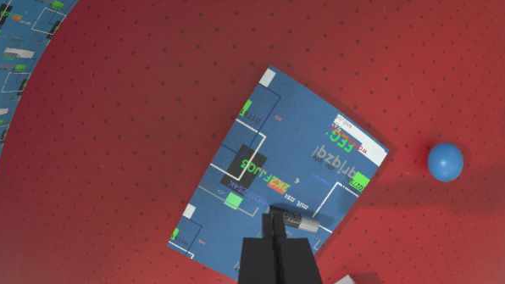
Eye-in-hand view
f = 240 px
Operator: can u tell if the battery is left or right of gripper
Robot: right
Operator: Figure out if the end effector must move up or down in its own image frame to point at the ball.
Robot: up
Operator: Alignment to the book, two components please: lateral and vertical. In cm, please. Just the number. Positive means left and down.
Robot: (-0.8, -3.1)
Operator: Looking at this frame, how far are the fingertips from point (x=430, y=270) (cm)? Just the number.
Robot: 28.6
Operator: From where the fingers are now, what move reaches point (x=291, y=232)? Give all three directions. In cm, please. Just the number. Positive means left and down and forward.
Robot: (-2.3, 3.2, 5.3)
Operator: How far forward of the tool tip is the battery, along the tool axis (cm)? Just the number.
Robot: 3.9
